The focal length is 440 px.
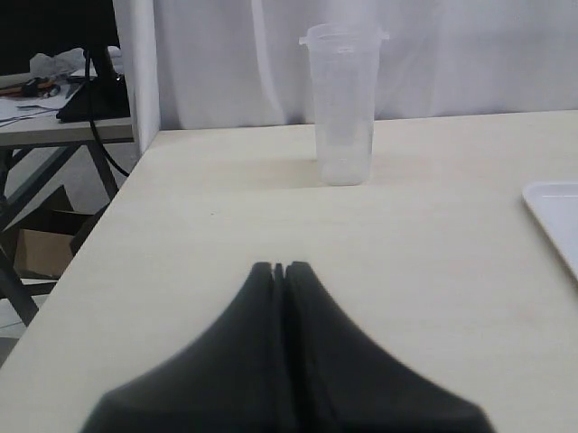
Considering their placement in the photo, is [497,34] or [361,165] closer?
[361,165]

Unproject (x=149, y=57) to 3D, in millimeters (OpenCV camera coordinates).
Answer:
(-186, -188, 604)

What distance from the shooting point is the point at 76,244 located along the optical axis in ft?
3.859

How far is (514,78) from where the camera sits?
2.101 feet

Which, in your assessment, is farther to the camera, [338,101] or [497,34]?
[497,34]

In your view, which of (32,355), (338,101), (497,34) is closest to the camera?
(32,355)

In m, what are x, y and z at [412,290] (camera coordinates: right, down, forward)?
(0.104, 0.079, 0.373)

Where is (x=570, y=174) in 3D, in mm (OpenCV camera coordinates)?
(320, -25, 508)

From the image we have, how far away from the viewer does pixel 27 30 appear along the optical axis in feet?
3.129

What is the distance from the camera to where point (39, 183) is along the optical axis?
3.630 feet

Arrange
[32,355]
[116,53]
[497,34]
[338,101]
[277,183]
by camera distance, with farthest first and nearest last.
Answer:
[116,53], [497,34], [277,183], [338,101], [32,355]

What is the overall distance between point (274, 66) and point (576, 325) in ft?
1.556

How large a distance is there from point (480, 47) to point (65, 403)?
627 millimetres

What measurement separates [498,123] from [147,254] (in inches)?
19.91

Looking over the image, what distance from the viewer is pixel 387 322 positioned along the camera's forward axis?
34.7cm

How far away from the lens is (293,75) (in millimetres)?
644

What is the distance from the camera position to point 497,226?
438 millimetres

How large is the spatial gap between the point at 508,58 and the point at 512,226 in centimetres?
30.5

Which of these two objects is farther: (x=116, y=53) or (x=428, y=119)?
(x=116, y=53)

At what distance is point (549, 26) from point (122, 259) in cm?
61.1

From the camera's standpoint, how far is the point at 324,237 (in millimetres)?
443

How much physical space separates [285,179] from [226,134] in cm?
16.8

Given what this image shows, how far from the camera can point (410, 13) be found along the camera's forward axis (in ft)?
1.957
